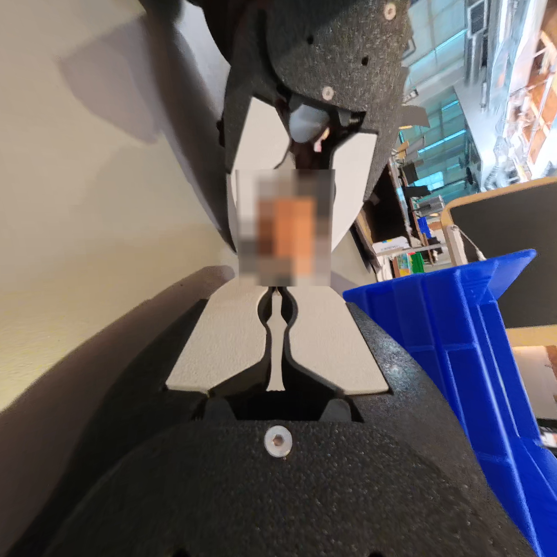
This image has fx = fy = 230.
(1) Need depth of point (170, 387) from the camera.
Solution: About 64 mm.
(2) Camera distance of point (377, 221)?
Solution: Roughly 602 mm.
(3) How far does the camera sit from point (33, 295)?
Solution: It's roughly 84 mm from the lens.
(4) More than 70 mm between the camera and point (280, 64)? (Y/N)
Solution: Y
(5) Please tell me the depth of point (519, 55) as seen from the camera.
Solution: Roughly 4084 mm from the viewpoint.
